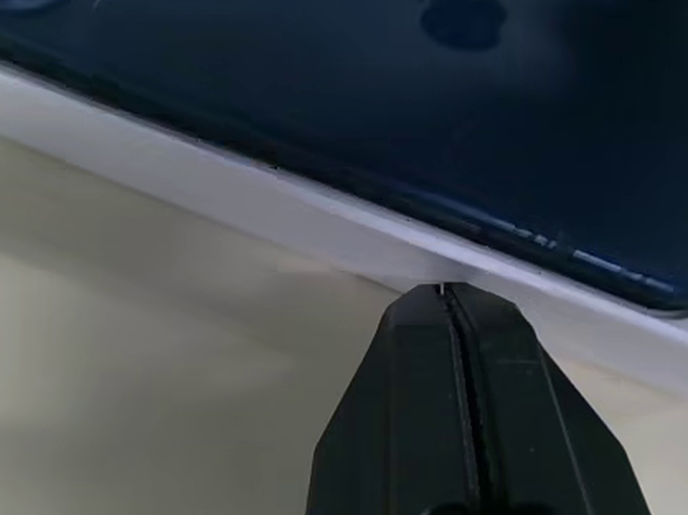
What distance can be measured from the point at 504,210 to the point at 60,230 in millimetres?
71

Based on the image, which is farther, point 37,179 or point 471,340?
point 37,179

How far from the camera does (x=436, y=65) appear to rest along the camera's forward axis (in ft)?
0.333

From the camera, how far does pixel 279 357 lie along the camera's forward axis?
10.5 cm

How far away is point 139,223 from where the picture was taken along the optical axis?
110 millimetres

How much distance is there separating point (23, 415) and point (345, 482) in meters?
0.060

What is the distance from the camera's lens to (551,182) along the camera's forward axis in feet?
0.313

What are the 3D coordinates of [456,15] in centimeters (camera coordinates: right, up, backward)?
(1.9, 4.1, -10.8)

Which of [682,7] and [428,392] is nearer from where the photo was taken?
[428,392]

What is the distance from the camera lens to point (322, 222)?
0.319 ft

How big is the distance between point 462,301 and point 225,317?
0.040m

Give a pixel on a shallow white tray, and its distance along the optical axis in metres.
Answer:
(269, 207), 0.099 metres

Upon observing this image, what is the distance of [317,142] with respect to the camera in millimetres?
94

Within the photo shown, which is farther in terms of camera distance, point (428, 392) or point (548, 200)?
point (548, 200)

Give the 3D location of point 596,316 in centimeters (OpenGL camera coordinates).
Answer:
(3.6, -0.8, -9.1)

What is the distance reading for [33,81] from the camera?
0.097 metres

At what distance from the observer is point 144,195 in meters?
0.110
